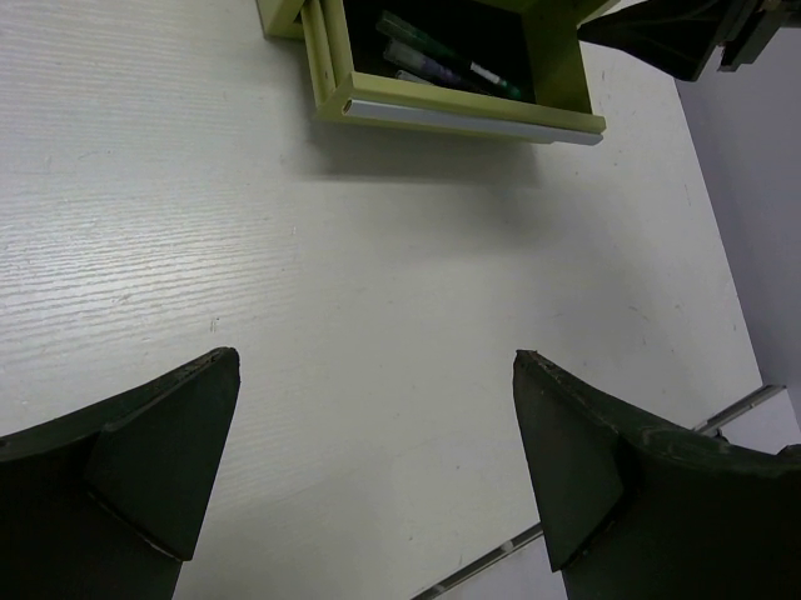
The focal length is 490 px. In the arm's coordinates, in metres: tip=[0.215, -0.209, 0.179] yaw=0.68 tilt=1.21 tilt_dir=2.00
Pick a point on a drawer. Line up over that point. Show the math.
Drawer: at (523, 40)
Going straight down, the gripper lands at: (226, 393)
Offset right in the image: about 0.234 m
Offset up in the image: about 0.334 m
Image right, in the arm's axes = (cos(yaw), sin(yaw)) = (cos(0.68), sin(0.68)) = (0.778, 0.629)
Image up, in the arm's axes = (-sin(yaw), cos(yaw)) = (-0.629, 0.778)
Move = offset right * image right + offset up * image up = 0.234 * (0.778, 0.629) + 0.334 * (-0.629, 0.778) = (-0.028, 0.407) m
Target = tip + move = (0.215, -0.209) + (-0.028, 0.407) = (0.187, 0.198) m
Length of the move = sqrt((-0.028)^2 + 0.407^2) = 0.408 m
Lined up before moving (within 0.02 m)? 0.408 >= 0.02, so no
